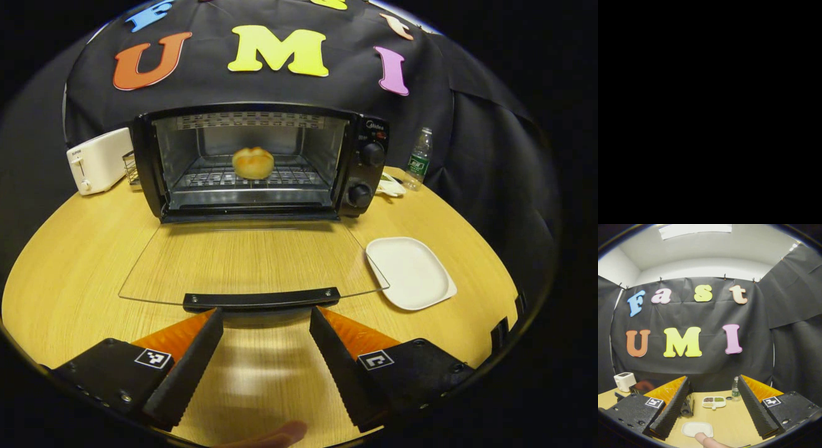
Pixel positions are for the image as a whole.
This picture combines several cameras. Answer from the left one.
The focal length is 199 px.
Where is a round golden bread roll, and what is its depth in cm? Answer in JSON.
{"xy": [252, 162], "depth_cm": 28.4}
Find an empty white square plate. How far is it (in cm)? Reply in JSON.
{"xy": [410, 272], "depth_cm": 21.1}
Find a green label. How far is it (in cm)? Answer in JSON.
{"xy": [419, 159], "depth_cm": 37.4}
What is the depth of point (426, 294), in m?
0.18
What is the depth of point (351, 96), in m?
0.48
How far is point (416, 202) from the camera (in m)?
0.38
